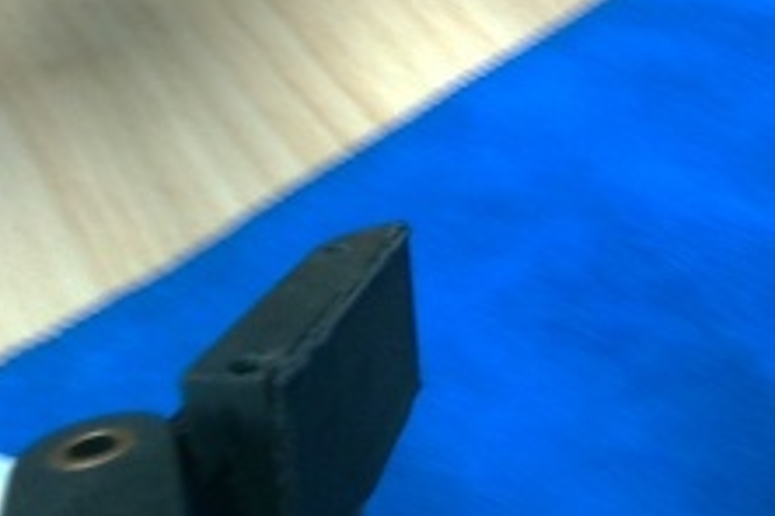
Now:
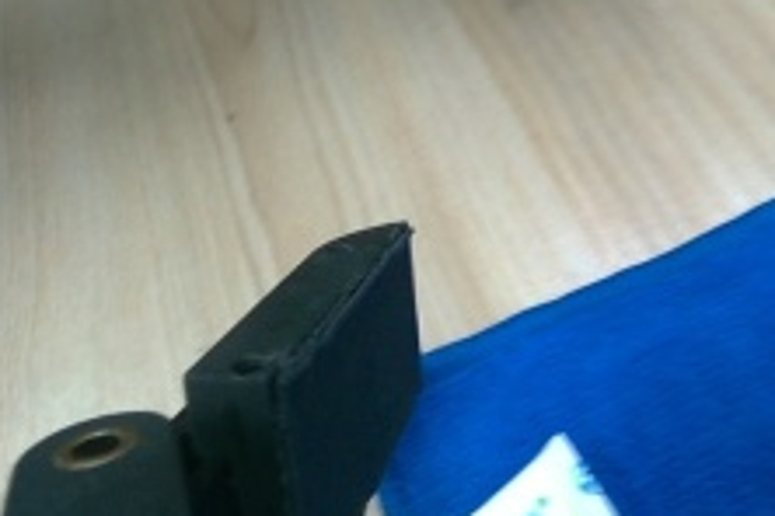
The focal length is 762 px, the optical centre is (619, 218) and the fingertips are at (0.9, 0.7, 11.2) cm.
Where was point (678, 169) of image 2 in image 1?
[185, 193]
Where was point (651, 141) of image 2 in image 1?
[164, 173]
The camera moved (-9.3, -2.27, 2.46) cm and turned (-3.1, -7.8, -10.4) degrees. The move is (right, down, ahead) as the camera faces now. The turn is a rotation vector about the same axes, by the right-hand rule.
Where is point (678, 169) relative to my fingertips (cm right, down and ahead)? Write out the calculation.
Match in image 1: (185, 193)
Lens distortion: small
Without the rotation = (185, 193) rotated by (3.1, 7.8, 10.4) degrees = (325, 90)
Shift in x = 325 - 678 = -353 px
Pixels from centre = 325 - 619 = -294 px
Depth = (focal length × move right - pixels from centre × move ahead) / shift = (762 × (-9.3) - (-294) × 2.46) / (-353) = (-7086.6 - (-723.24)) / (-353) = -6363.36 / (-353) = 18.0 cm
Right of the camera = (x - centre x) × depth / focal length = (678 - 619) × 18.0 / 762 = 1.4 cm
Down from the camera = (y - centre y) × depth / focal length = (169 - 218) × 18.0 / 762 = -1.2 cm
From the fingertips = (right, down, depth) - fingertips = (1.4, -1.2, 18.0) - (0.9, 0.7, 11.2) = (0.5, -1.9, 6.8) cm
Would closing now pinch that exact spot? no
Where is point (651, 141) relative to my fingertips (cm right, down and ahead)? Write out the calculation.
Match in image 1: (164, 173)
Lens distortion: small
Without the rotation = (164, 173) rotated by (3.1, 7.8, 10.4) degrees = (310, 68)
Shift in x = 310 - 651 = -341 px
Pixels from centre = 310 - 619 = -309 px
Depth = (focal length × move right - pixels from centre × move ahead) / shift = (762 × (-9.3) - (-309) × 2.46) / (-341) = (-7086.6 - (-760.14)) / (-341) = -6326.46 / (-341) = 18.6 cm
Right of the camera = (x - centre x) × depth / focal length = (651 - 619) × 18.6 / 762 = 0.8 cm
Down from the camera = (y - centre y) × depth / focal length = (141 - 218) × 18.6 / 762 = -1.9 cm
From the fingertips = (right, down, depth) - fingertips = (0.8, -1.9, 18.6) - (0.9, 0.7, 11.2) = (-0.1, -2.6, 7.4) cm
Would closing now pinch that exact spot? no
